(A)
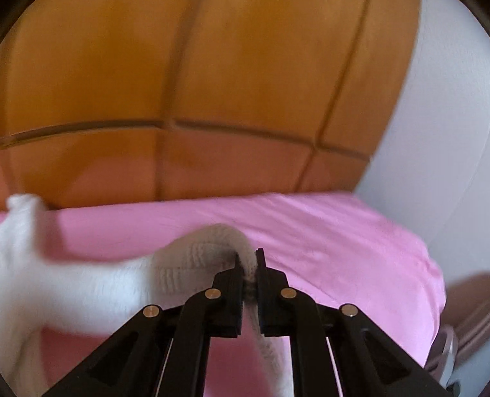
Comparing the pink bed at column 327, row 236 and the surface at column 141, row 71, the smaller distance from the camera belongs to the surface at column 141, row 71.
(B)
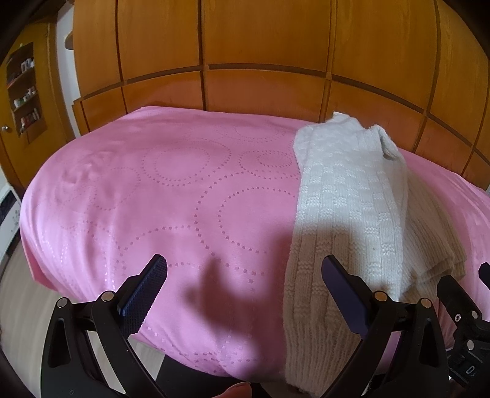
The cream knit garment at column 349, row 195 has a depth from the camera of 180 mm.
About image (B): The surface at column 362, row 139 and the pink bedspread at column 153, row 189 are 346 mm apart.
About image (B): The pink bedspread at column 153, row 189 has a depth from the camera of 252 mm.
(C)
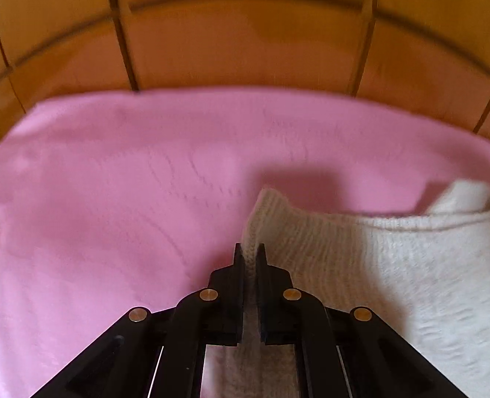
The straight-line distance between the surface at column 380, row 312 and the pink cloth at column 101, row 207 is 237 mm.
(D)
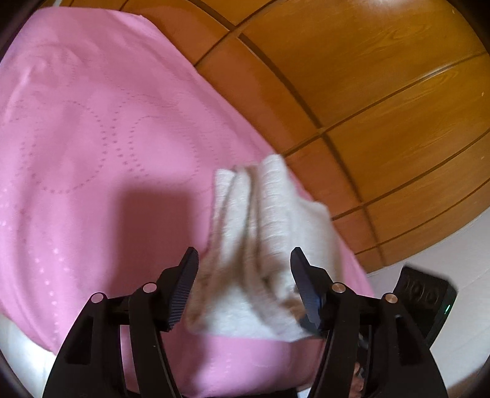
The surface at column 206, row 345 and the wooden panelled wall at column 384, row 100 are 654 mm apart.
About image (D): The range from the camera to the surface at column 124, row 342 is 91 mm.
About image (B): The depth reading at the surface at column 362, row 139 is 265 mm.
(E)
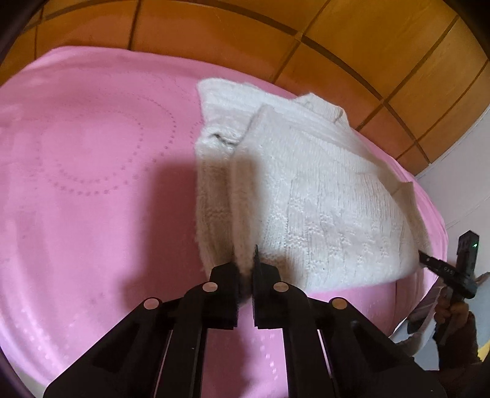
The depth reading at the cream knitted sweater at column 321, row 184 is 191 mm.
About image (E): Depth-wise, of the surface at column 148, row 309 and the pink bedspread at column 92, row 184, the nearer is the surface at column 148, row 309.
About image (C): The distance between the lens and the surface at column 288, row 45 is 264 mm.
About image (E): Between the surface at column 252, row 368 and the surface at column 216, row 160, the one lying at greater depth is the surface at column 216, row 160.
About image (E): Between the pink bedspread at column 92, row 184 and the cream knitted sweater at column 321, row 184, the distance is 219 mm.
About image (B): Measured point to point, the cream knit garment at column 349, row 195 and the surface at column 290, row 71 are 444 mm apart.
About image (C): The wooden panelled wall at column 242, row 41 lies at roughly 264 mm from the camera.
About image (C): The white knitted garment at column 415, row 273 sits 133 mm from the camera.
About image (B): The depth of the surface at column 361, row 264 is 124 mm.
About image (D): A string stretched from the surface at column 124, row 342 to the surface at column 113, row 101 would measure 251 mm.
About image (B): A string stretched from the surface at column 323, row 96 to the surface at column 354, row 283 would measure 548 mm.
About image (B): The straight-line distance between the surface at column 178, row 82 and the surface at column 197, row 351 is 693 mm.
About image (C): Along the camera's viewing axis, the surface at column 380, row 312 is 119 mm out.
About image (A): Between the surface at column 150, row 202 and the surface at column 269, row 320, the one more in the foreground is the surface at column 269, row 320.
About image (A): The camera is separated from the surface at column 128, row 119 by 270 mm.
